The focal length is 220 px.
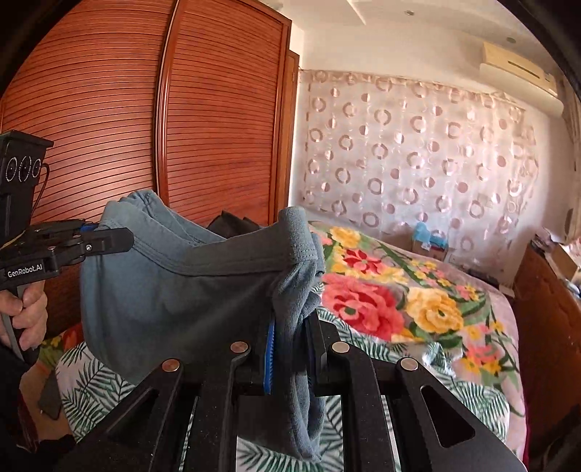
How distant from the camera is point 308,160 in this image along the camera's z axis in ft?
7.380

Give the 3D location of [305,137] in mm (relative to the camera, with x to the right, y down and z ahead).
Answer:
(169, -1190, 2154)

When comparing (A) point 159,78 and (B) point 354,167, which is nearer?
(A) point 159,78

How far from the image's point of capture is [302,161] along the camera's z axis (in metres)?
2.294

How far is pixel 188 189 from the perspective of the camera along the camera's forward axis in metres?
0.864

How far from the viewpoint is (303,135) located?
2.161 meters

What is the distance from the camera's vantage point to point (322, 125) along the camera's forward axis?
1992 mm

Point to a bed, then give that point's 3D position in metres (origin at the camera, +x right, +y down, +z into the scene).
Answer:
(454, 320), at (0.723, 0.274, 0.831)

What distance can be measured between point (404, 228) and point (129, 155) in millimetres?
2049

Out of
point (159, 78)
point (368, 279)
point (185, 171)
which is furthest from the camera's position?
point (368, 279)

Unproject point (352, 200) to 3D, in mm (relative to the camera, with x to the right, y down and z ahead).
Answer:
(594, -528, 2131)

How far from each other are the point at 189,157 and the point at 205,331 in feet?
2.848

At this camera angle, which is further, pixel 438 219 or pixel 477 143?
pixel 438 219

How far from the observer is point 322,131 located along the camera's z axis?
2.018 metres

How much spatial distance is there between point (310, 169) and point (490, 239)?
6.040 ft

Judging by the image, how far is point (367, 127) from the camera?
5.765ft

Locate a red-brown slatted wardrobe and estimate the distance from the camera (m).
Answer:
(145, 127), 0.606 m

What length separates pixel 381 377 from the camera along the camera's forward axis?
0.234 ft

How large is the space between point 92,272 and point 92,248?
0.070 feet
